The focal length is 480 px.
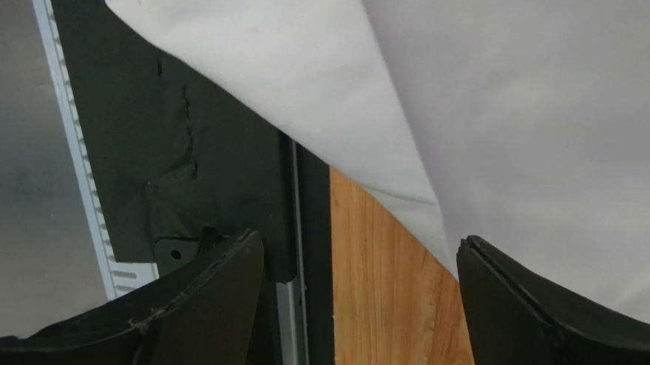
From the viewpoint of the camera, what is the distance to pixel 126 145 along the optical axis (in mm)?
269

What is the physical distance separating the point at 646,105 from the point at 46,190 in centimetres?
32.4

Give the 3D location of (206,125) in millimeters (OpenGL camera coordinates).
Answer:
(-60, 29, -252)

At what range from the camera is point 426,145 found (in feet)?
0.739

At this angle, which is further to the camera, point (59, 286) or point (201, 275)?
point (59, 286)

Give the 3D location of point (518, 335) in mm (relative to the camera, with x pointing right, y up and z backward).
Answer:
(38, -30, -89)

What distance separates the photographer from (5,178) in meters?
0.305

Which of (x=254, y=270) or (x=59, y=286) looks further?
(x=59, y=286)

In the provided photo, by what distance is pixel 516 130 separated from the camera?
210mm

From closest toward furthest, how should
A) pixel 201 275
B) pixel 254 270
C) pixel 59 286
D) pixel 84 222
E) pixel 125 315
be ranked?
pixel 125 315 < pixel 201 275 < pixel 254 270 < pixel 84 222 < pixel 59 286

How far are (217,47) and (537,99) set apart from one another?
149 millimetres

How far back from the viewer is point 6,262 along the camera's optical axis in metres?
0.334

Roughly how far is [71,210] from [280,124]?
0.153 meters

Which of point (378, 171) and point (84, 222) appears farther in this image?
point (84, 222)

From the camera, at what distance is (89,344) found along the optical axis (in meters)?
0.068

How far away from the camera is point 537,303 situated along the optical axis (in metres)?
0.087

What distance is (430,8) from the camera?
0.202m

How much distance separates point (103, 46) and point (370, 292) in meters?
0.191

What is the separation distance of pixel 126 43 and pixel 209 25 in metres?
0.049

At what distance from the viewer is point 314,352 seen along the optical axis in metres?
0.297

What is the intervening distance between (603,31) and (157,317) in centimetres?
19.4

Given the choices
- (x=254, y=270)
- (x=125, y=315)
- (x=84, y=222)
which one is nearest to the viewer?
(x=125, y=315)

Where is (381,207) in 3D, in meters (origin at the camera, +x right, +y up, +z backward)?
(0.030, -0.013, -0.244)
